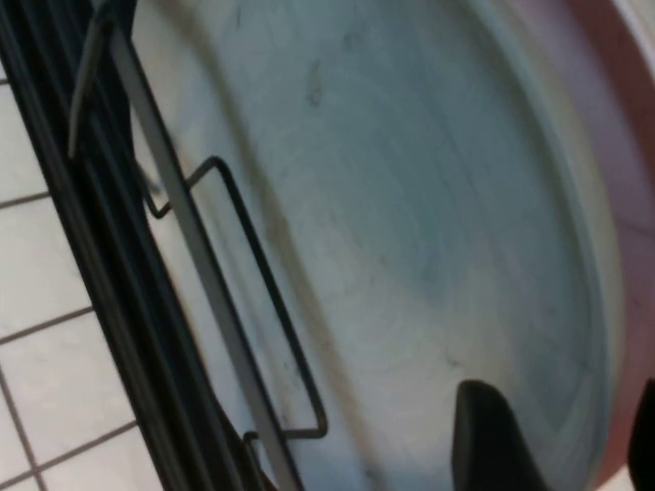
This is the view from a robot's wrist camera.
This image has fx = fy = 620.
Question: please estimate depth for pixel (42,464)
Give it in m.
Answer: 0.248 m, roughly.

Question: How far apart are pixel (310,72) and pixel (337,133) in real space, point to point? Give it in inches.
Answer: Estimated: 0.7 in.

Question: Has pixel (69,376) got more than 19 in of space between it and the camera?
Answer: no

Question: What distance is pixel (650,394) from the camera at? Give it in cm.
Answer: Roughly 11.2 cm from the viewpoint.

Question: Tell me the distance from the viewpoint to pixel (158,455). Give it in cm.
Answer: I'd estimate 26.1 cm.

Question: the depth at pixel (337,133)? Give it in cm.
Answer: Roughly 16.6 cm from the viewpoint.

